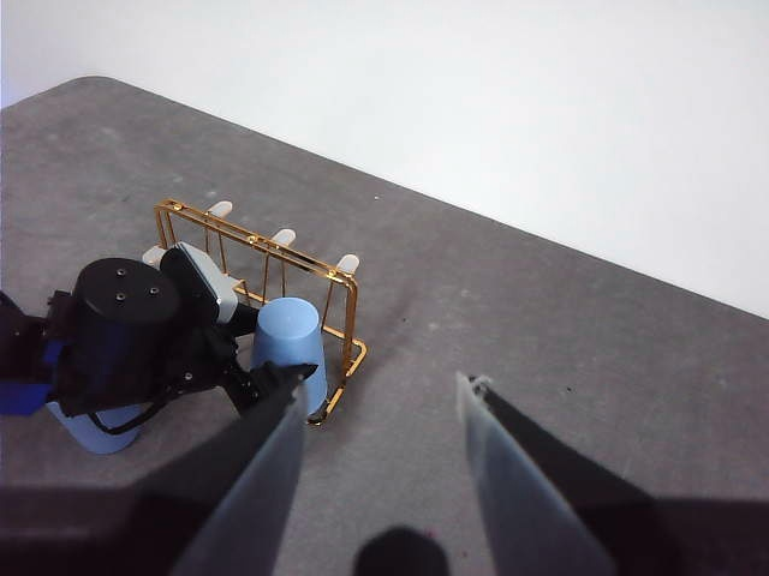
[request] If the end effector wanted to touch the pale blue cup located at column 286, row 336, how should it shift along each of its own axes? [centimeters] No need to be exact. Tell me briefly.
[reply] Shift 9 cm left, 14 cm down and 32 cm forward.
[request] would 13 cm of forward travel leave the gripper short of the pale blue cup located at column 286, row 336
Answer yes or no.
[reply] Yes.
